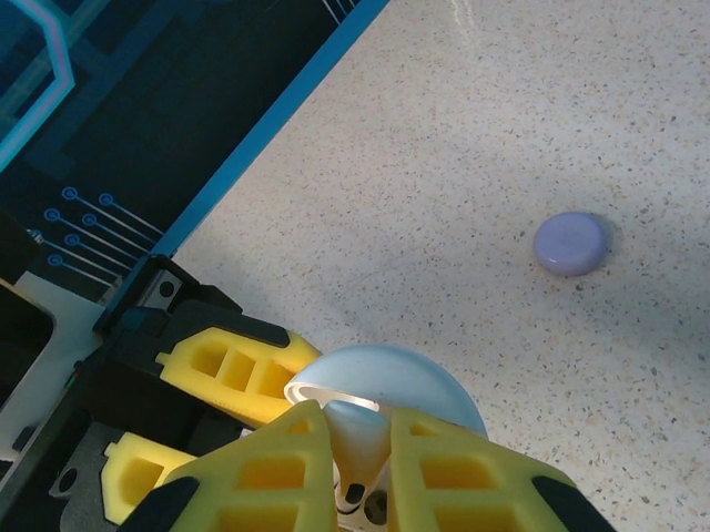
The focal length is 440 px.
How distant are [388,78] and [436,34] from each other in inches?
3.03

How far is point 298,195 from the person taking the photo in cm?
52.4

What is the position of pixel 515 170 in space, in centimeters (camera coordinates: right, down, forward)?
(14.1, -8.9, 38.5)

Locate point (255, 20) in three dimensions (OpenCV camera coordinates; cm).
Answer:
(-14.2, -35.2, 60.6)

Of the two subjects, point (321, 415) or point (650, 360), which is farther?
point (650, 360)

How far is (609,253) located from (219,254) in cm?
43.2

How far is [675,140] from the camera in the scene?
32.4 centimetres

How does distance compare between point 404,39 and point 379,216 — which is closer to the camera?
point 379,216

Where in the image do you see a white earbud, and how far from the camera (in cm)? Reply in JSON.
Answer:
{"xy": [357, 452], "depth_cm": 9.1}

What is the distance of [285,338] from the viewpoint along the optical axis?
0.413 feet

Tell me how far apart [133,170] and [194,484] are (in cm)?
63.5

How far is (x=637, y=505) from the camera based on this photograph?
0.799 ft

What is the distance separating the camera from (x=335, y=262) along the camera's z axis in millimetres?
446

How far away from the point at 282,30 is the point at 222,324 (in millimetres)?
628

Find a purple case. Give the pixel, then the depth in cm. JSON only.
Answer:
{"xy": [571, 242], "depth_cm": 31.0}

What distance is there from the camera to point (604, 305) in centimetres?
29.9

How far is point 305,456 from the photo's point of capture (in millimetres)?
70

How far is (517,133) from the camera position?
0.402m

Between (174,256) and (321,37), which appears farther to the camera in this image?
(321,37)
